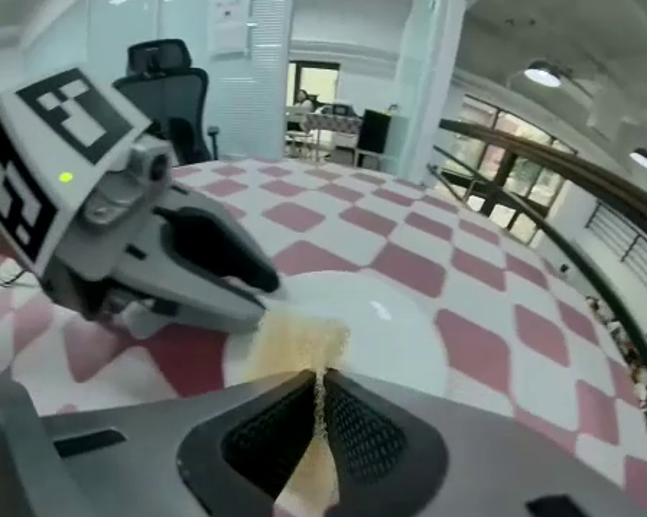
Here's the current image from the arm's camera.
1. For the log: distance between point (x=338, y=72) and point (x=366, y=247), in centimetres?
410 cm
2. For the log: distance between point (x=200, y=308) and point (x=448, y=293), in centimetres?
23 cm
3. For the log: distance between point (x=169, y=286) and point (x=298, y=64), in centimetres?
450 cm
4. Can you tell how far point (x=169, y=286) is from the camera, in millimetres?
Looks like 98 mm.
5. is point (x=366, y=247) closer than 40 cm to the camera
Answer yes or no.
yes
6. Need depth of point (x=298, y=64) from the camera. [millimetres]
About 3012 mm.
